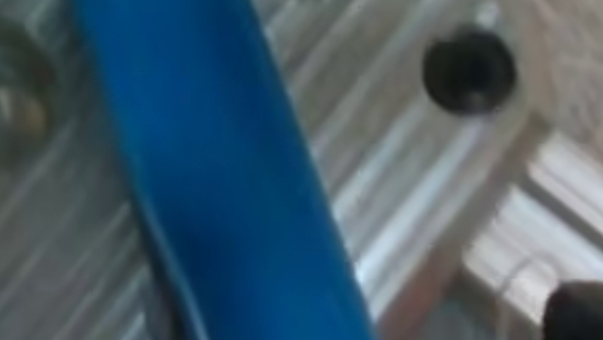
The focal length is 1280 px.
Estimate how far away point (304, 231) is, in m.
0.130
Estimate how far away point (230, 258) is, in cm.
12.9
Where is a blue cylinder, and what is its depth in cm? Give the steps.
Position in the image: (228, 195)
Edges: (135, 202), (304, 143)
Apparent size = sqrt((304 - 135)**2 + (202 - 143)**2) = 179 px
Physical size ~ 1.9 cm
Depth = focal length * physical size / apparent size = 1280 * 1.9 / 179 = 13.6 cm
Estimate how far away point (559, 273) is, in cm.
17.5
